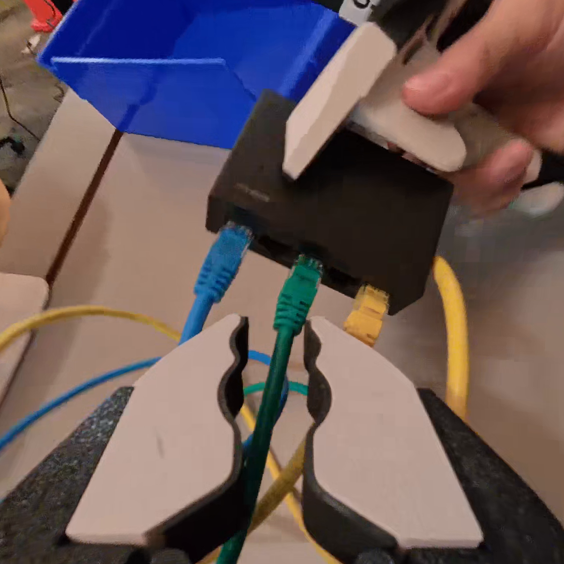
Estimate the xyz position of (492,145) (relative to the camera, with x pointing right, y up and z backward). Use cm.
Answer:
(8.9, 5.4, -18.2)

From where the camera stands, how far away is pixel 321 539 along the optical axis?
0.067m

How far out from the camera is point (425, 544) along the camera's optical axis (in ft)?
0.181

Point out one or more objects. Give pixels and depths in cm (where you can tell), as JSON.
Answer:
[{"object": "yellow cord", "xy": [365, 309]}, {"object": "blue cord", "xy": [220, 266]}, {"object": "green cord", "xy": [295, 291]}, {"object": "blue bin", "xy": [182, 40], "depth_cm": 56.4}, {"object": "black switch", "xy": [328, 211], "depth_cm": 14.7}]

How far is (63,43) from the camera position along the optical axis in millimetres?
467

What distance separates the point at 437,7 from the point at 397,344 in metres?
0.169

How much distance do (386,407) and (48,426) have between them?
369 millimetres

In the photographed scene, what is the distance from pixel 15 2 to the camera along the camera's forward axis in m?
3.633

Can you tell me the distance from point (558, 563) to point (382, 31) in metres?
0.158

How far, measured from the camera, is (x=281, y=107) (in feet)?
0.512

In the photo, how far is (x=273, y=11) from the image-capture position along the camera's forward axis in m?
0.505

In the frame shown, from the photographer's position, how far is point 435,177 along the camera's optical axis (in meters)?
0.166

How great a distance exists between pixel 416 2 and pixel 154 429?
0.168 meters

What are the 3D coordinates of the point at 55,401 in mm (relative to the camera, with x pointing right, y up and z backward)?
(-214, -117, -348)

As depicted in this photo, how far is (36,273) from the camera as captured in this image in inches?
18.26
